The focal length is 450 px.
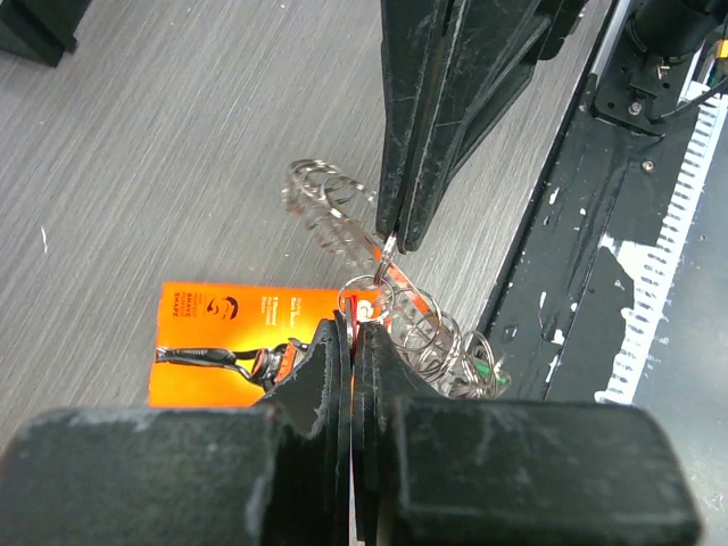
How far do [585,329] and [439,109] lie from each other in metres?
0.319

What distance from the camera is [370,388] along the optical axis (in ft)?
0.297

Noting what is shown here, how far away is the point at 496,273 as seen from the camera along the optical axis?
1.257 feet

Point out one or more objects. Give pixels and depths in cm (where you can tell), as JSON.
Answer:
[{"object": "keyring", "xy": [424, 330]}, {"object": "red key", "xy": [355, 317], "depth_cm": 13.4}]

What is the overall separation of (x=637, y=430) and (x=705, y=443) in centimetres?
43.0

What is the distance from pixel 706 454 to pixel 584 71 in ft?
1.149

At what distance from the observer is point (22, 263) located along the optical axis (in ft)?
1.247

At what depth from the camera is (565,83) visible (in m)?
0.417

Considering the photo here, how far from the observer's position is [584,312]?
1.229 ft

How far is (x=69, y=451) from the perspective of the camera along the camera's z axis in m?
0.031

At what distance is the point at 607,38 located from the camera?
0.424 metres

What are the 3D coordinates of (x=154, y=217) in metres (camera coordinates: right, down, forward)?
(-0.184, -0.050, 0.388)

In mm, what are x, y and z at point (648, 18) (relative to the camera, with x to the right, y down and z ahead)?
(253, -229, 394)

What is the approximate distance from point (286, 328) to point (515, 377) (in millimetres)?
191

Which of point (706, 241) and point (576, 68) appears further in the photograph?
point (576, 68)

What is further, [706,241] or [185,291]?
[706,241]

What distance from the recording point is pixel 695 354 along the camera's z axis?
14.56 inches

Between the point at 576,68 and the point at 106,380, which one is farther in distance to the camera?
the point at 576,68
